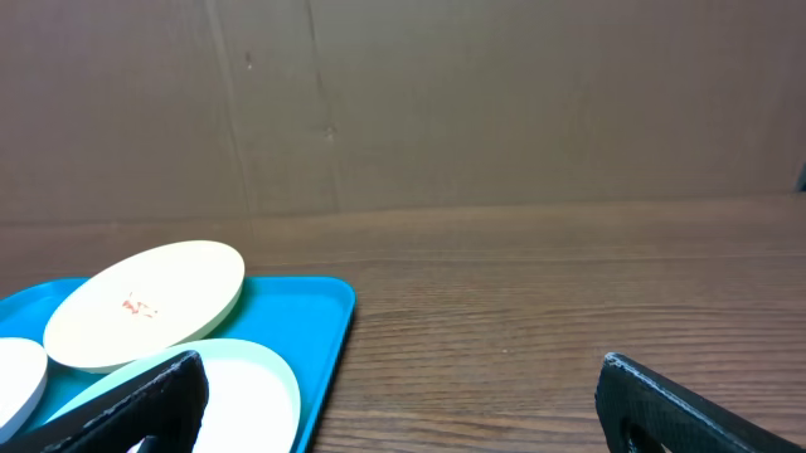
To grasp the white plate at (153, 303), the jaws have to slide left.
In the left-right direction, the tray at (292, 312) is displaced from the claw by 4.4 inches left.
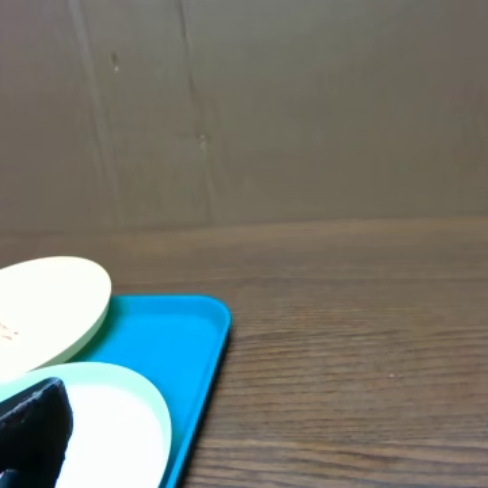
To grasp the white plate at (15, 323), the jaws have to slide left.
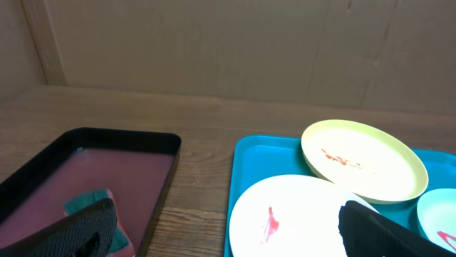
To grasp the white plate at (298, 200), the jaws have to slide right.
